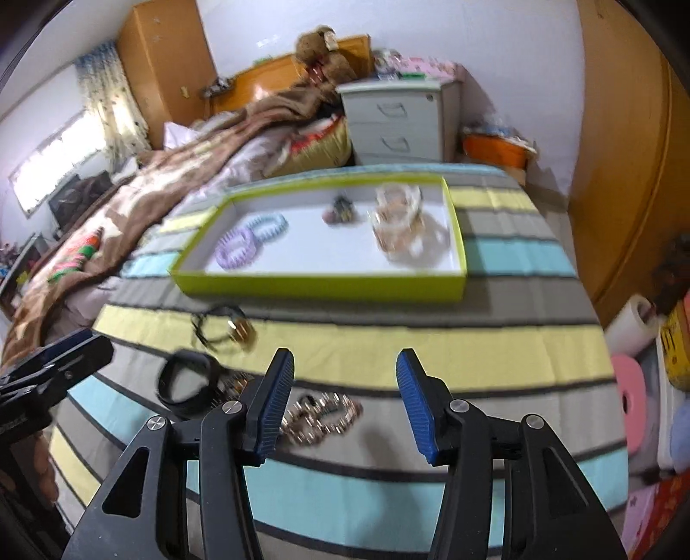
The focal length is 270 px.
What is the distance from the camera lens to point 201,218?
0.371 meters

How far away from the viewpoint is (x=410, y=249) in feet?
0.763

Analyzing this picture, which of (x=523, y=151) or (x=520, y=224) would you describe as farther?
(x=523, y=151)

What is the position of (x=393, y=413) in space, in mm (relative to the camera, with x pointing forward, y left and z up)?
(145, -30, -74)

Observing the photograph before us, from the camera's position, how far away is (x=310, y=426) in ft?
0.476

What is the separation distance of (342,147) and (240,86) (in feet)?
4.134

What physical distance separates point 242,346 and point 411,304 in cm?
13.5

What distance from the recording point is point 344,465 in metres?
0.129

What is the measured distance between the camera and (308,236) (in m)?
0.270

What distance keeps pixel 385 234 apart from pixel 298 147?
824 millimetres

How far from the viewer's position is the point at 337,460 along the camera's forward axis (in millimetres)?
131

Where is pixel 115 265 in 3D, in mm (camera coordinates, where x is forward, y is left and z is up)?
(465, 553, 60)

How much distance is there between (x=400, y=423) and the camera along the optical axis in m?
0.140

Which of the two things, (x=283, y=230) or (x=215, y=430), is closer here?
(x=215, y=430)

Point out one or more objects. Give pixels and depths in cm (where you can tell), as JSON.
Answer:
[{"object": "green-rimmed white tray", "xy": [319, 287], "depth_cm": 19.9}, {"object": "blue coil tie", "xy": [270, 225]}, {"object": "black band", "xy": [186, 384]}, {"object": "gold chain bracelet", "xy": [321, 418]}, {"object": "purple coil tie", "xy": [237, 249]}, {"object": "pink tape roll", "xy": [630, 388]}]

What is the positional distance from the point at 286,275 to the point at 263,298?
0.150 feet

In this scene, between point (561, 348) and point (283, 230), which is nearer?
point (561, 348)

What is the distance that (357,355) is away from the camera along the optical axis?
0.577ft
